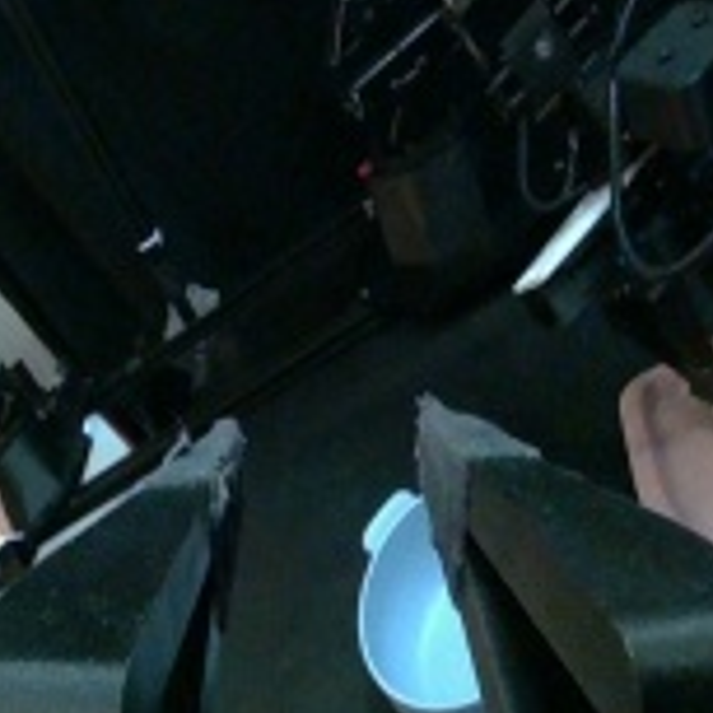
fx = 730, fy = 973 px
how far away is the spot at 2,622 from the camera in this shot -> About 7.9 centimeters from the camera.
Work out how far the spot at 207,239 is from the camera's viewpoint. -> Roughly 85.6 centimeters from the viewpoint.
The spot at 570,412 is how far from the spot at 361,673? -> 19.1 centimeters or so.
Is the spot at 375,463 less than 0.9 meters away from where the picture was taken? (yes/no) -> Yes
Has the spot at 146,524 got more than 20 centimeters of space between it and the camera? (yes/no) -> No
